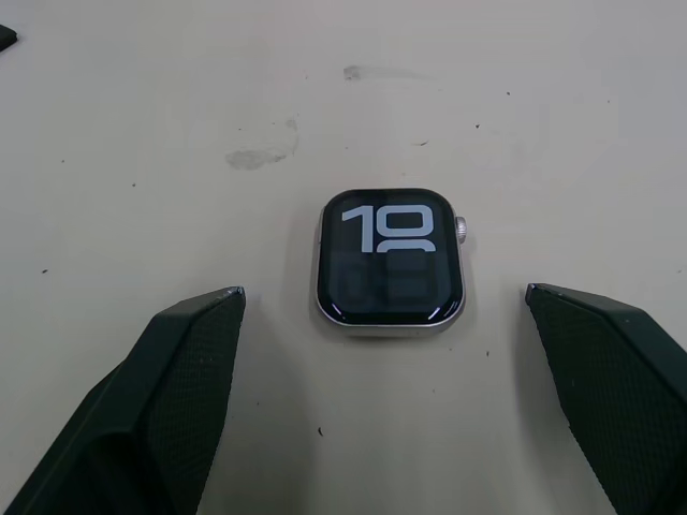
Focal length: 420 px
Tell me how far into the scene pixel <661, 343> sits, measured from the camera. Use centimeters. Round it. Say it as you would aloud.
seven centimetres
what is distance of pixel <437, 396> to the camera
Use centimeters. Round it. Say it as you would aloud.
nine centimetres
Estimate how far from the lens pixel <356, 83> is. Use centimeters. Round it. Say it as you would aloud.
fifteen centimetres
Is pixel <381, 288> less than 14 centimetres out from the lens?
yes
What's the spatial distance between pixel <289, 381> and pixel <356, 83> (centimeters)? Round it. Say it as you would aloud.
ten centimetres
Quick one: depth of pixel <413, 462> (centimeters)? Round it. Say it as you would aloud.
nine centimetres
